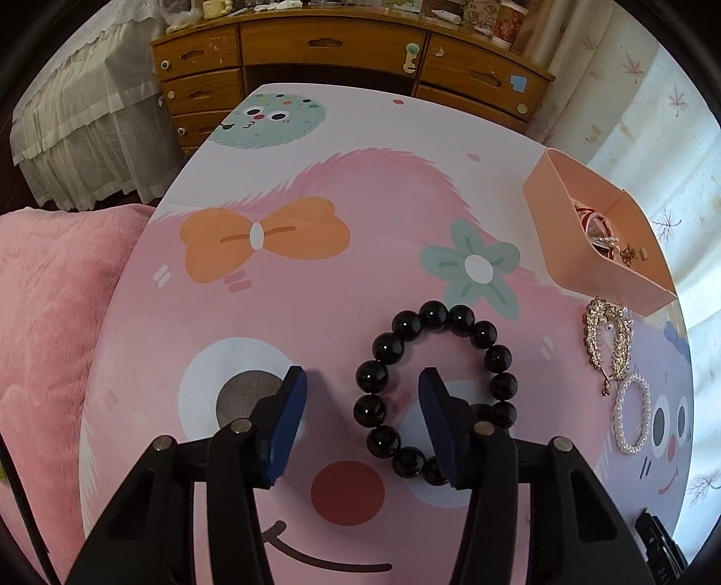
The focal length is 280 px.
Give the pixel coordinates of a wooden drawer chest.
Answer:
(343, 59)

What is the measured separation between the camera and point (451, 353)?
140mm

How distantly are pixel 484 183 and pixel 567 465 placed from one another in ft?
0.72

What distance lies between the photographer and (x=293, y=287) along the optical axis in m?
0.15

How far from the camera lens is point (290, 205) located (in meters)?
0.17

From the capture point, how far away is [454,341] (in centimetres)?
14.3

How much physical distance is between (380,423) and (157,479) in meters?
0.09

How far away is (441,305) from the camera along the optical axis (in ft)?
0.45

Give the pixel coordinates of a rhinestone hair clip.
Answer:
[609, 342]

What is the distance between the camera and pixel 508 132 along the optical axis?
0.26 meters

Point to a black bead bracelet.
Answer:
(372,376)

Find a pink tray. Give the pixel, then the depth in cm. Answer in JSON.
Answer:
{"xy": [559, 239], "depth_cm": 15.9}

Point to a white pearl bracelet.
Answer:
(631,414)

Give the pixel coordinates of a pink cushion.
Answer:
[54,315]

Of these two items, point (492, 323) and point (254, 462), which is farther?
point (492, 323)

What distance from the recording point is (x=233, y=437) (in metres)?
0.07

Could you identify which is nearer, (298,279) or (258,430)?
(258,430)

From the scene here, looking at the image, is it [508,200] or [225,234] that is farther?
[508,200]

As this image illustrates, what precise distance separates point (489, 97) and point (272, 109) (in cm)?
63.6

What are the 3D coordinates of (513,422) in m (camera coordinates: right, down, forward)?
(0.080, 0.061, 0.118)

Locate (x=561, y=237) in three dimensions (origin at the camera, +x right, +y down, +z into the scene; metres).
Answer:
(0.146, -0.049, 0.157)

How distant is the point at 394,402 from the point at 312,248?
95 mm

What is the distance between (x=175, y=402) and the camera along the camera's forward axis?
0.11 metres
